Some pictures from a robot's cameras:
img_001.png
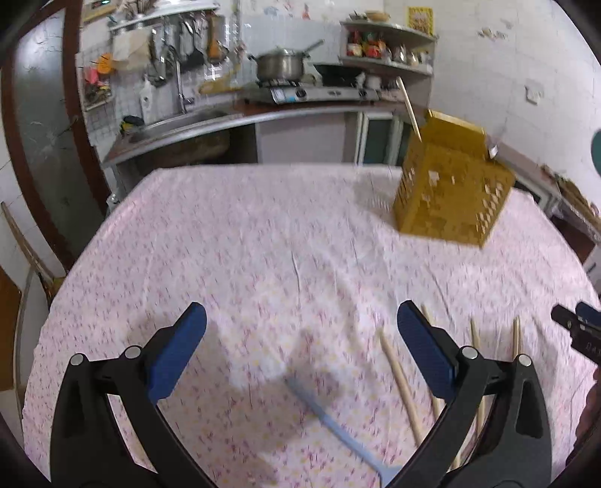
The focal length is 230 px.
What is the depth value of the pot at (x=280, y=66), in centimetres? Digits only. 87.1
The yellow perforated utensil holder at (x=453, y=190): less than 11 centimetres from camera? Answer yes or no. no
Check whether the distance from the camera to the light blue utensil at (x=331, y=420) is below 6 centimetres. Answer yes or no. no
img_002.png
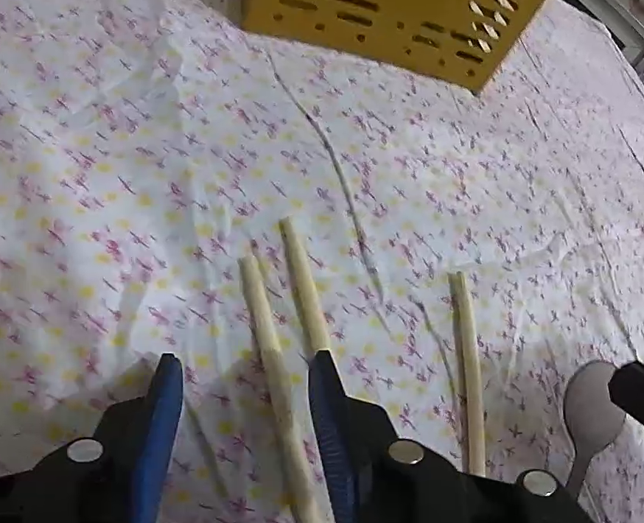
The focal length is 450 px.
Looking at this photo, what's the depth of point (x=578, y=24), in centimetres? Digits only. 45.1
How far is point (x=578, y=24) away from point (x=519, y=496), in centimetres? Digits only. 58.7
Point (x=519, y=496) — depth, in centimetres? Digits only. 6.8
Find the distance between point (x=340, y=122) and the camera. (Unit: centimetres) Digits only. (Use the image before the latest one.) 112.2
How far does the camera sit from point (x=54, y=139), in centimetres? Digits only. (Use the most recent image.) 14.2
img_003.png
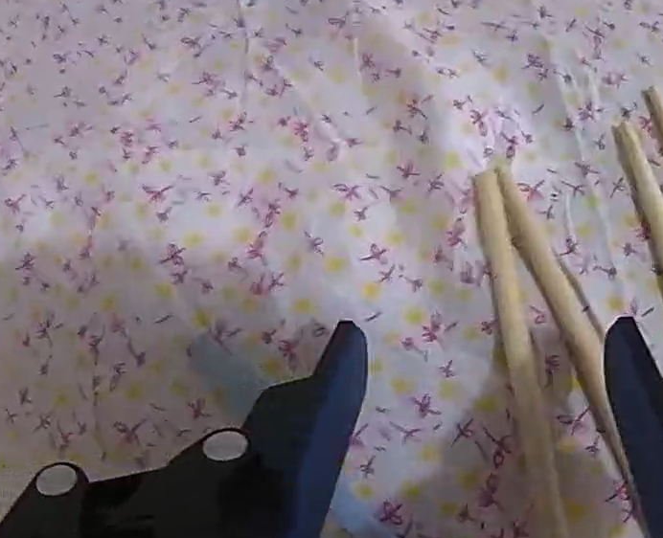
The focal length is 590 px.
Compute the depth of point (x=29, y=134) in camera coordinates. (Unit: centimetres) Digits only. 18.6
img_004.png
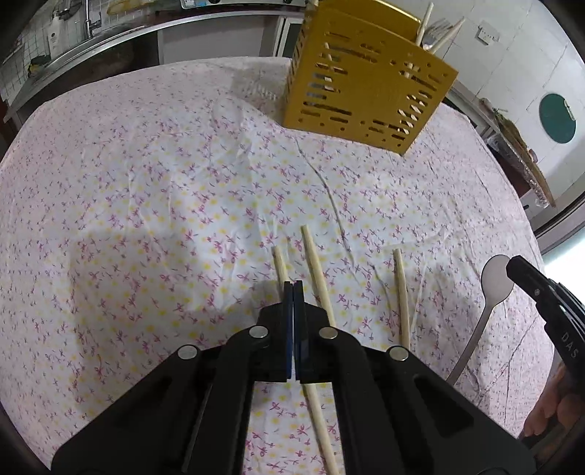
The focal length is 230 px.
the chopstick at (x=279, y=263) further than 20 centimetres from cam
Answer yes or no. no
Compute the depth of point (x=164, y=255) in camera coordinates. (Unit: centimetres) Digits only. 12.9
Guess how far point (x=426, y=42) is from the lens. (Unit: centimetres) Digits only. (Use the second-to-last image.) 17.9
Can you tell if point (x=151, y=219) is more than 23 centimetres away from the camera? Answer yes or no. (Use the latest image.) no
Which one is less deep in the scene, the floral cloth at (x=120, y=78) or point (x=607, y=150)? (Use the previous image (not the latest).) point (x=607, y=150)
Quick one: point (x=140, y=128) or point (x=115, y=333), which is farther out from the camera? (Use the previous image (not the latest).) point (x=140, y=128)
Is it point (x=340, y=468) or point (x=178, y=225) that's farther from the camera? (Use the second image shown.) point (x=178, y=225)
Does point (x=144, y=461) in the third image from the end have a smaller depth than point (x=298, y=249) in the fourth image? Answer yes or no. yes
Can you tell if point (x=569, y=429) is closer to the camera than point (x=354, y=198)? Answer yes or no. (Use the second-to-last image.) yes
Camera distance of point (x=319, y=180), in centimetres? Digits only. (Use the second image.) 17.8
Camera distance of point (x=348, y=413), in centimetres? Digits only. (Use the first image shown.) 13.9
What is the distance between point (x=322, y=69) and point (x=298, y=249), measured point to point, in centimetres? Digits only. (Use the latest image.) 15.1
